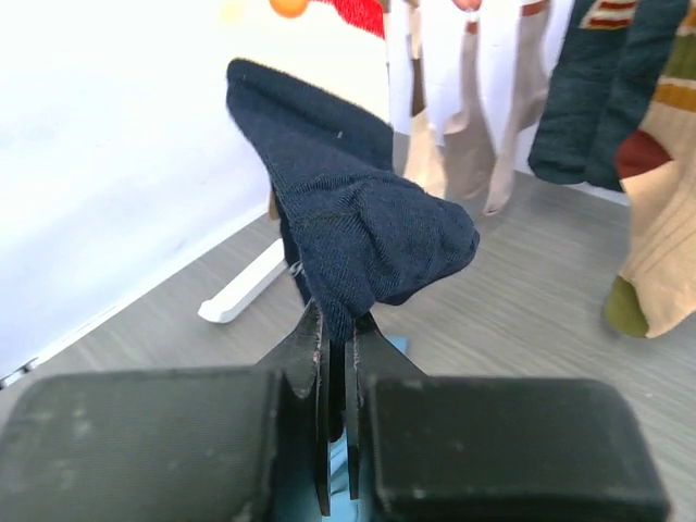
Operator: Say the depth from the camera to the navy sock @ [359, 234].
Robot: 113 millimetres
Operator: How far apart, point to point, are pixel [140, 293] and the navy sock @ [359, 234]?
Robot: 526 millimetres
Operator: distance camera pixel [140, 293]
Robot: 558 millimetres
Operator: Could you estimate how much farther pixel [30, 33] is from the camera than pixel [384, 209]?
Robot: 304 millimetres
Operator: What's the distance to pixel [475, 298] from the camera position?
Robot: 483 millimetres
